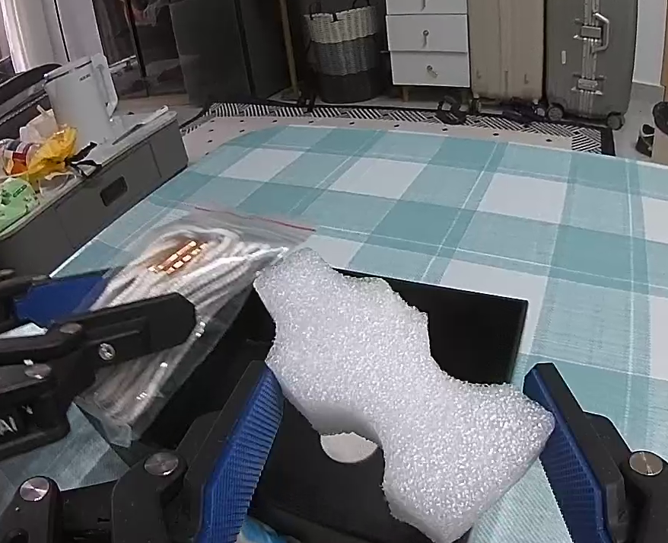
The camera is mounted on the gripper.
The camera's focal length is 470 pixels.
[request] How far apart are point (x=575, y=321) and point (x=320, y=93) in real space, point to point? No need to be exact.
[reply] Straight line: 206 cm.
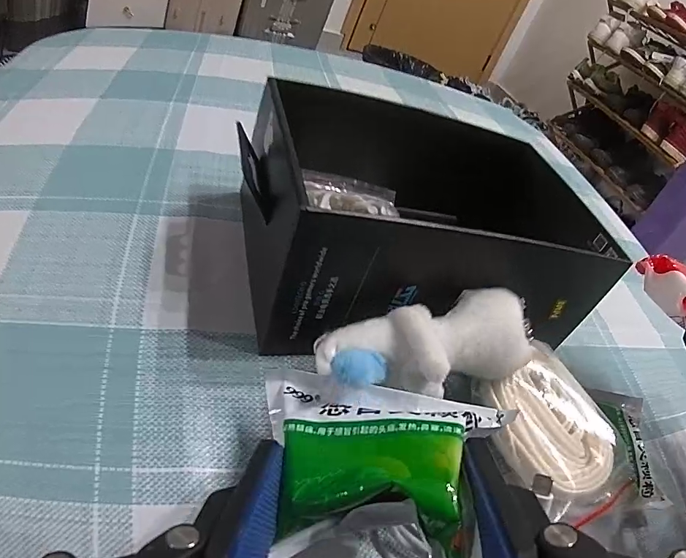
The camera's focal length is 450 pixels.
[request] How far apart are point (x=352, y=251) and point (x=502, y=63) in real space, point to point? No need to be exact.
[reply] Straight line: 278 cm.
